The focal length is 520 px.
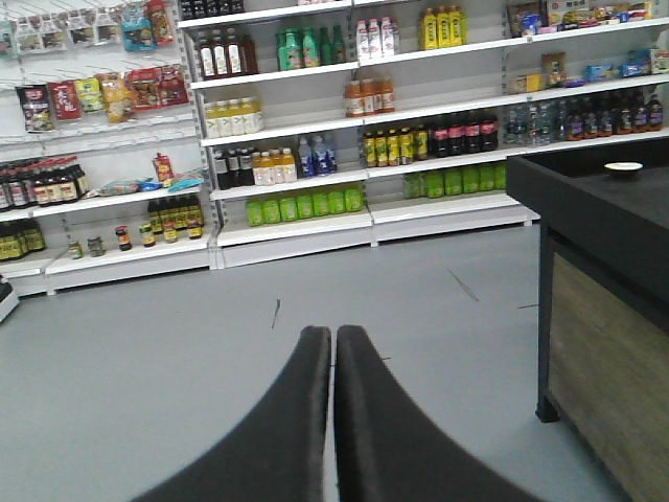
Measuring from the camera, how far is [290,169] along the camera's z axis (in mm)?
2860

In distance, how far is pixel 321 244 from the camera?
2.931 m

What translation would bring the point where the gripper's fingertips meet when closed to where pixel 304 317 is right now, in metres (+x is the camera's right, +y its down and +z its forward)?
(-0.120, 0.318, 2.102)

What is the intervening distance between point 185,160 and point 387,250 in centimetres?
133.6

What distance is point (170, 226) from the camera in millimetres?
3014

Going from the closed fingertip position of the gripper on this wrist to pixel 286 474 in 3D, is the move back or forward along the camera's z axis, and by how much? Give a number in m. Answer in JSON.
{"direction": "back", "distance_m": 0.058}

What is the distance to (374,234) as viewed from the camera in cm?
292.9

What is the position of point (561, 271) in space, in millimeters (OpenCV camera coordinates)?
(538, 81, 1219)

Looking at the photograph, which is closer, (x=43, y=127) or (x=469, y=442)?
(x=469, y=442)

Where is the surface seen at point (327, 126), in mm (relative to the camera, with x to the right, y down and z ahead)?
(-27, -607, 2826)

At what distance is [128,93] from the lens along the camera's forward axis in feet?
9.657

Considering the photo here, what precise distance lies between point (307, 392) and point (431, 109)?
2935 mm

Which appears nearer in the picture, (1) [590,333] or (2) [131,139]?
(1) [590,333]

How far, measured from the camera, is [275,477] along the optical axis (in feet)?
0.204

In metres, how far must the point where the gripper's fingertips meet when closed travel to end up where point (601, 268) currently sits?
1.064

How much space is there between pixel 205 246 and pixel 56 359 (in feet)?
3.122

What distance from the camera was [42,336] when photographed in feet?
7.829

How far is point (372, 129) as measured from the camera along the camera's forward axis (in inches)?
120.28

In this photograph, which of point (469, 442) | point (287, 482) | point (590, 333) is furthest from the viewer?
point (469, 442)

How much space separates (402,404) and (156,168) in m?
3.182

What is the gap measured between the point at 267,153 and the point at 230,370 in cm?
135.9

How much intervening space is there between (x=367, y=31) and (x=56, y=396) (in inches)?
86.81

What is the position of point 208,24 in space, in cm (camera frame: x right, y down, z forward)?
(-63.0, -108.1, 264.2)

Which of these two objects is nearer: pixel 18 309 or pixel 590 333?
pixel 590 333

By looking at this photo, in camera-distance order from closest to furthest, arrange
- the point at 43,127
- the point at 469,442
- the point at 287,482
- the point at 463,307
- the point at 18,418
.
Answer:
the point at 287,482 → the point at 469,442 → the point at 18,418 → the point at 463,307 → the point at 43,127

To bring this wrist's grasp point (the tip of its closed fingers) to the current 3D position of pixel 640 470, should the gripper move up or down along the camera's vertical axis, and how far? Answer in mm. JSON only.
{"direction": "down", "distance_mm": 415}

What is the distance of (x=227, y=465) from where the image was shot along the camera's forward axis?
0.065 m
